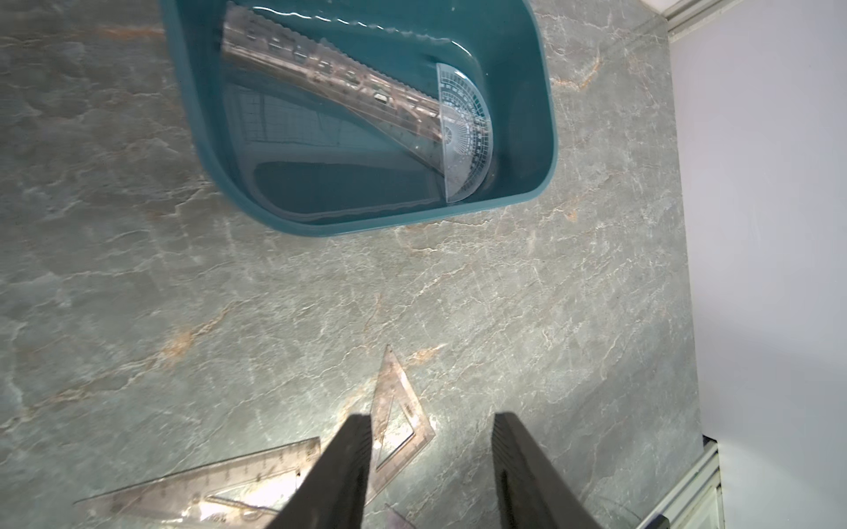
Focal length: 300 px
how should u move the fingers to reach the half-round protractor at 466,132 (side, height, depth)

right by 3.6 centimeters / up by 6.3 centimeters / forward by 22.6 centimeters

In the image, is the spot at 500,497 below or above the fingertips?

below

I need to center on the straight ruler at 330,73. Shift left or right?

left

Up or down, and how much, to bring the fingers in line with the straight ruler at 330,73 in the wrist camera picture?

up by 10.4 centimeters

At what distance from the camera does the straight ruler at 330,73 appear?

20.7 centimeters

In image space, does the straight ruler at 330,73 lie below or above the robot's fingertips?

above

